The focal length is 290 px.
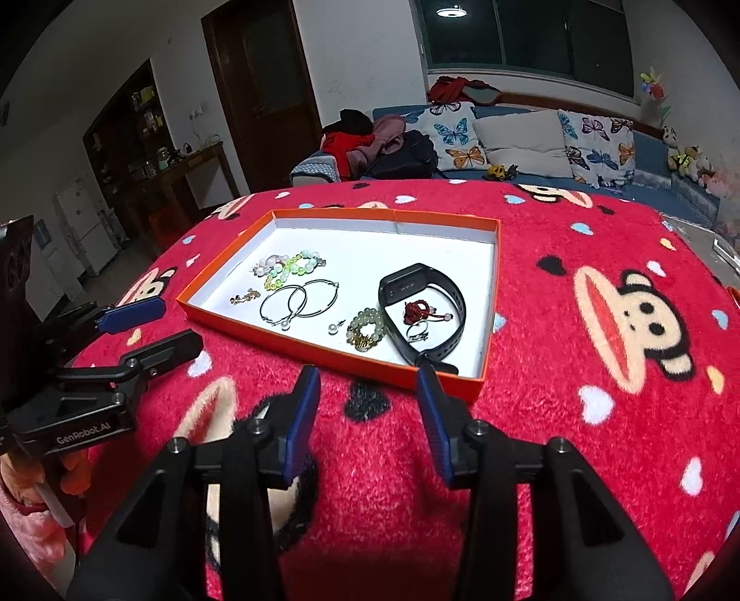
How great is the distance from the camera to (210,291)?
29.5 centimetres

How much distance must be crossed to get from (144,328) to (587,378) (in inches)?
18.50

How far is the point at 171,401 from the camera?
0.194 m

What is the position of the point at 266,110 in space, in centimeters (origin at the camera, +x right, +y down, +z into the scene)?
(-90.5, -165.5, 192.4)

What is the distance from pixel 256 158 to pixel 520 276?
262.6 centimetres

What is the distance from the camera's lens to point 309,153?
7.032 feet

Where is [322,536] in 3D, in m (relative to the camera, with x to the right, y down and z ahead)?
(-0.026, 0.128, 0.114)

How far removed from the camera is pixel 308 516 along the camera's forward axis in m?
0.123

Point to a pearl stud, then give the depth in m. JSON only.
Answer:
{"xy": [333, 328], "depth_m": 0.221}

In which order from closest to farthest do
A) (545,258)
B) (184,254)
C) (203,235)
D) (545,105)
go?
(545,258) < (184,254) < (203,235) < (545,105)

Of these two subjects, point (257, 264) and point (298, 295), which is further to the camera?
point (257, 264)

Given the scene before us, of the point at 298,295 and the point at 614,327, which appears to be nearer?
the point at 614,327

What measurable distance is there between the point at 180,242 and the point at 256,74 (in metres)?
2.301

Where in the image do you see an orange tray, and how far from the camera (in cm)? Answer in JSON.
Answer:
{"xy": [222, 259], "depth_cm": 30.7}

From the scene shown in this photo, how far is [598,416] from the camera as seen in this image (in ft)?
0.433

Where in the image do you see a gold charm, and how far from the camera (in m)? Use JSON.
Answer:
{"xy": [245, 296], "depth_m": 0.281}

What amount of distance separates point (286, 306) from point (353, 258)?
88mm

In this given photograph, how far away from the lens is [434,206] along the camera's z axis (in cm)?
36.5

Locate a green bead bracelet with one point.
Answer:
[367,328]

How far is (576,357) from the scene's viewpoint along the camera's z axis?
0.170 metres

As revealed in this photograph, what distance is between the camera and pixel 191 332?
0.141 m

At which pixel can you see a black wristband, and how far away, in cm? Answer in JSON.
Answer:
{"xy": [421, 315], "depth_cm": 21.7}

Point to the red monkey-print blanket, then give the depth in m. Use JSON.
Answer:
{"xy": [601, 324], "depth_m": 0.182}
